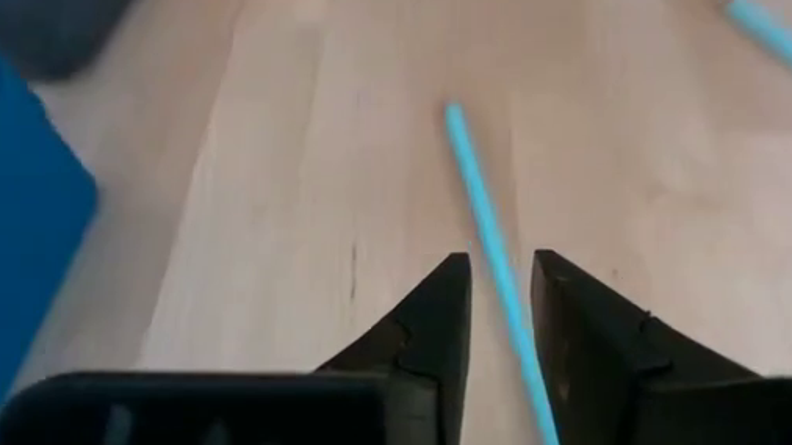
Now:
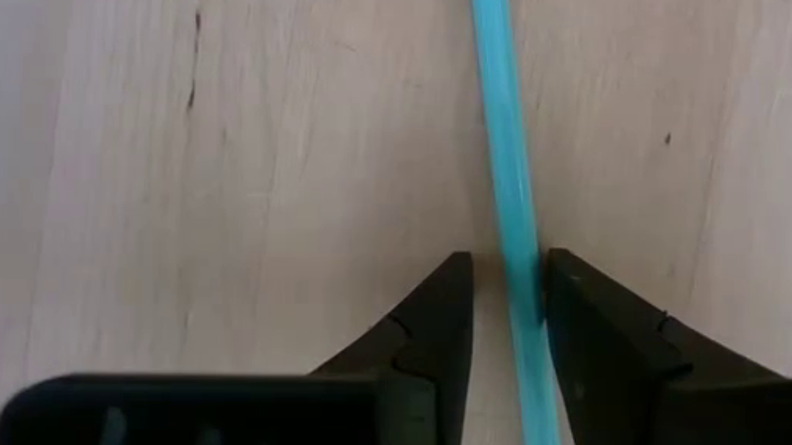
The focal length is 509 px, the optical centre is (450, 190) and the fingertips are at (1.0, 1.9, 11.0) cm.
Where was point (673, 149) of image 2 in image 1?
[619, 277]
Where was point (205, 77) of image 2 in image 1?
[361, 282]
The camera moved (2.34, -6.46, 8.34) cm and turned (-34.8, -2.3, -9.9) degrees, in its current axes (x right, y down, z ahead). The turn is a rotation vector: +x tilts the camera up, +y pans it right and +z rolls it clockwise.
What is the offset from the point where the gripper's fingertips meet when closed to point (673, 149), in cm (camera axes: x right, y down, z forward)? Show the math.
In image 1: (619, 277)
Lens distortion: small
Without the rotation = (619, 277) rotated by (34.8, 2.3, 9.9) degrees = (665, -13)
Parallax in y = -13 - 149 = -162 px
Pixels from centre = -13 - 190 = -203 px
Depth = (focal length * move down - pixels from centre * move ahead) / parallax = (509 * (-6.46) - (-203) * 8.34) / (-162) = (-3288.14 - (-1693.02)) / (-162) = -1595.12 / (-162) = 9.8 cm
Right of the camera = (x - centre x) * depth / focal length = (673 - 450) * 9.8 / 509 = 4.3 cm
Down from the camera = (y - centre y) * depth / focal length = (149 - 190) * 9.8 / 509 = -0.8 cm
From the fingertips = (right, down, depth) - fingertips = (4.3, -0.8, 9.8) - (1.0, 1.9, 11.0) = (3.3, -2.7, -1.2) cm
Between the fingers? no
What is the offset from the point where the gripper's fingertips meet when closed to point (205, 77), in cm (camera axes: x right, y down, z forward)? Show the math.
In image 1: (361, 282)
Lens distortion: small
Without the rotation = (361, 282) rotated by (34.8, 2.3, 9.9) degrees = (389, -58)
Parallax in x = 389 - 205 = 184 px
Pixels from centre = 389 - 450 = -61 px
Depth = (focal length * move right - pixels from centre * move ahead) / parallax = (509 * 2.34 - (-61) * 8.34) / 184 = (1191.06 - (-508.74)) / 184 = 1699.8 / 184 = 9.2 cm
Right of the camera = (x - centre x) * depth / focal length = (205 - 450) * 9.2 / 509 = -4.4 cm
Down from the camera = (y - centre y) * depth / focal length = (77 - 190) * 9.2 / 509 = -2.0 cm
From the fingertips = (right, down, depth) - fingertips = (-4.4, -2.0, 9.2) - (1.0, 1.9, 11.0) = (-5.4, -3.9, -1.8) cm
Between the fingers? no
